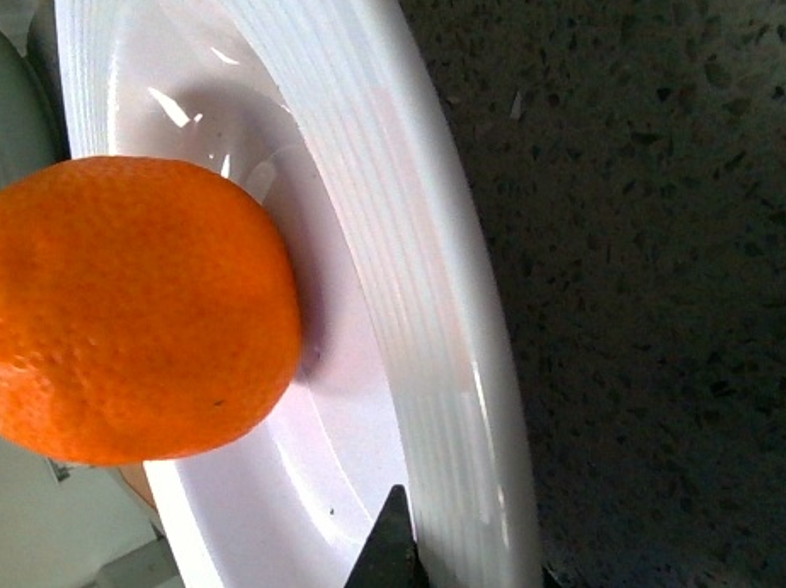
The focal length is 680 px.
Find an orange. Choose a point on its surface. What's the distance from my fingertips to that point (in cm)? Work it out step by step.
Where the fingertips would meet: pixel (417, 505), depth ≈ 10.0 cm
Orange: pixel (128, 310), depth ≈ 12.4 cm
Ahead = object depth - fingertip depth = 12.4 - 10.0 = 2.4 cm
Right of the fingertips ≈ -5.1 cm
Down from the fingertips ≈ -3.0 cm
Total distance = √(ahead² + right² + down²) = √(2.4² + (-5.1)² + (-3.0)²) = 6.4 cm
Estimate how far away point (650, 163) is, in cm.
8.6
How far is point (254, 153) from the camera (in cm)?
15.6
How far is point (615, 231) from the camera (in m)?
0.095
